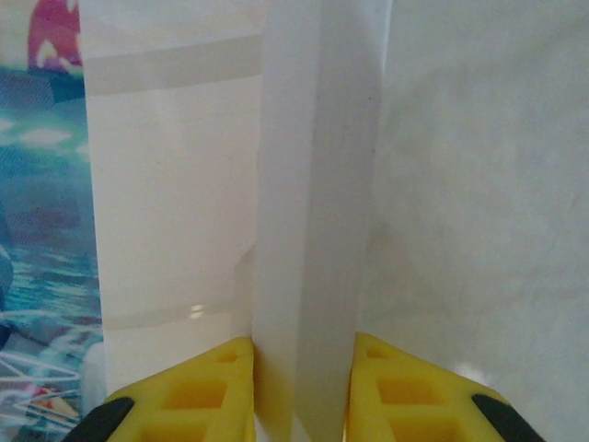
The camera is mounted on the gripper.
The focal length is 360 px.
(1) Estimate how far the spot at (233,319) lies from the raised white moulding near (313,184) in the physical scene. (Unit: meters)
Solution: 0.05 m
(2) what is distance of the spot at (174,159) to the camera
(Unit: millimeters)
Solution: 96 mm
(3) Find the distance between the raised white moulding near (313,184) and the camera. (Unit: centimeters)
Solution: 7 cm
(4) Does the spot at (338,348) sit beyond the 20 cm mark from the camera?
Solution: No
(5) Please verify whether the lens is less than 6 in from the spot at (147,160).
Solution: Yes
